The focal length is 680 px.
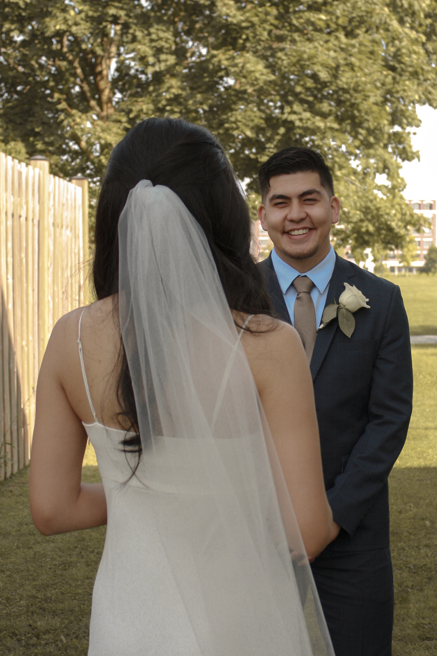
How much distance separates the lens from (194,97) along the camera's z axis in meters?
15.1

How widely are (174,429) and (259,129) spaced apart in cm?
1534

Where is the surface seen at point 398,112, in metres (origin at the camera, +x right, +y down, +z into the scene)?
(4.54, -5.44, 17.12)

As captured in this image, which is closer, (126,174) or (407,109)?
(126,174)

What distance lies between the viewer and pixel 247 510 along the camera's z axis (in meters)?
1.54

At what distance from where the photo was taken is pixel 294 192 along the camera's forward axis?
9.71 ft

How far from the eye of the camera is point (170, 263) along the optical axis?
155cm

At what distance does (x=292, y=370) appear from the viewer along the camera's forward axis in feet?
4.76

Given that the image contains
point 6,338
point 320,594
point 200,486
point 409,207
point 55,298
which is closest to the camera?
point 200,486

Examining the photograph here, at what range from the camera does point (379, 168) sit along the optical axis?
56.2 feet

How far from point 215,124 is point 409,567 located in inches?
496

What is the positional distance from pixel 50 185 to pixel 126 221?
626 centimetres

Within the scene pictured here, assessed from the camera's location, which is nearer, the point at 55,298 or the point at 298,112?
the point at 55,298

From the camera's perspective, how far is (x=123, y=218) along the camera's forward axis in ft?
5.07

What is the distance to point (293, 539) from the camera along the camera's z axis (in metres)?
1.54

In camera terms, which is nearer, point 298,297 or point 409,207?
point 298,297

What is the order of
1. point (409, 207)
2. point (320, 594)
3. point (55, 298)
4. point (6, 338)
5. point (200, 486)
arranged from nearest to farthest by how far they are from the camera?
1. point (200, 486)
2. point (320, 594)
3. point (6, 338)
4. point (55, 298)
5. point (409, 207)

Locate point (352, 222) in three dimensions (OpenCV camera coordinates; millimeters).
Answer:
(3340, -2620, 16891)

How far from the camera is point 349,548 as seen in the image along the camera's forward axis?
8.20 ft

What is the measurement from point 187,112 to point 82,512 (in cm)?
1481

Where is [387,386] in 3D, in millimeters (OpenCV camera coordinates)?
(642, 225, 2575)

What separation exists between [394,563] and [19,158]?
12968 mm

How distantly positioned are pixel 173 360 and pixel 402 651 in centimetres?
314
